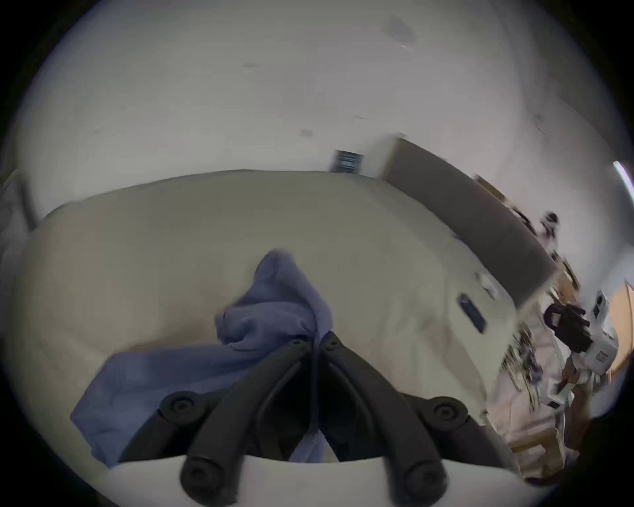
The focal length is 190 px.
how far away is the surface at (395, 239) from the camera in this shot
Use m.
0.604 metres, roughly.
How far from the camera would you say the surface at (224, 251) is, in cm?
About 38.5 centimetres from the camera.
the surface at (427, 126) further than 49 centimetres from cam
Yes.
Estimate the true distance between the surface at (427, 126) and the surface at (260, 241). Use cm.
About 149.2 centimetres, straight-line.
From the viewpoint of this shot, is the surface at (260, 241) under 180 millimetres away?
No.
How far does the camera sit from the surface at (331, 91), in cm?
It's 66.3 centimetres away.
